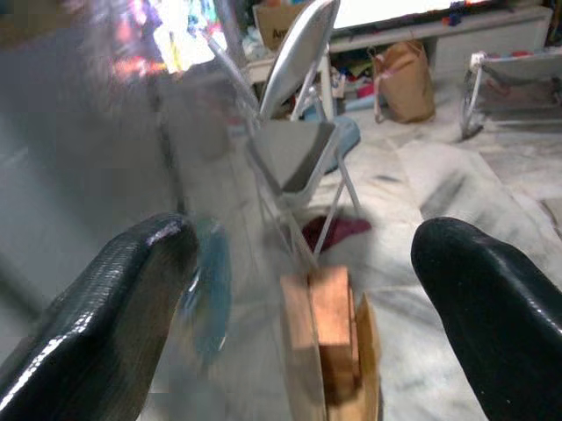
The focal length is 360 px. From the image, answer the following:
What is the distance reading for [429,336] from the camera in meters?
0.892

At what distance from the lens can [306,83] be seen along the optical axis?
39.36 inches

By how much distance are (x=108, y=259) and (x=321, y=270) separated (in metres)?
0.820

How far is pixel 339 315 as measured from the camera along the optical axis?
768 millimetres

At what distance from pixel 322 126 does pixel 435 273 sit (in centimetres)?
96.9

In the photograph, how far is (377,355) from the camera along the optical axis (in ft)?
2.732

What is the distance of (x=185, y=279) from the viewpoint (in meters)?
0.096

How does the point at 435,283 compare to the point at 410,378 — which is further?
the point at 410,378

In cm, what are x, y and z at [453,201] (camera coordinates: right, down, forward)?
(60.0, -3.3, 126.2)

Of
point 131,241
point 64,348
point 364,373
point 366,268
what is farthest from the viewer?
point 366,268

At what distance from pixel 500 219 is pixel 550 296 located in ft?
4.181

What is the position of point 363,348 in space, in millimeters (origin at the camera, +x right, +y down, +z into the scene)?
(188, 327, 842)

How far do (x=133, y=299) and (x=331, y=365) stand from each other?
784mm

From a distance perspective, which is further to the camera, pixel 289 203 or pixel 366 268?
pixel 366 268

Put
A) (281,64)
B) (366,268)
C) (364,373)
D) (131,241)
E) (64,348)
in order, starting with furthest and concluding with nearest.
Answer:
(366,268)
(364,373)
(281,64)
(131,241)
(64,348)

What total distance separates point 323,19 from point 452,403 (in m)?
0.899

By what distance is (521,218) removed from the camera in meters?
1.138

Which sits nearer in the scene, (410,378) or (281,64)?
(281,64)

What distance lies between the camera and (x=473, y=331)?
75 mm

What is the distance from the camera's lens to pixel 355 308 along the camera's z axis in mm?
950

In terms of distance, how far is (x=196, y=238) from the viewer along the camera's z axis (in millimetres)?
101

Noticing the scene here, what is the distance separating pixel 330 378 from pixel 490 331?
81.2 centimetres

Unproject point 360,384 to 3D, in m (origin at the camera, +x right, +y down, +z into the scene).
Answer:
(0.170, 0.391, 0.798)
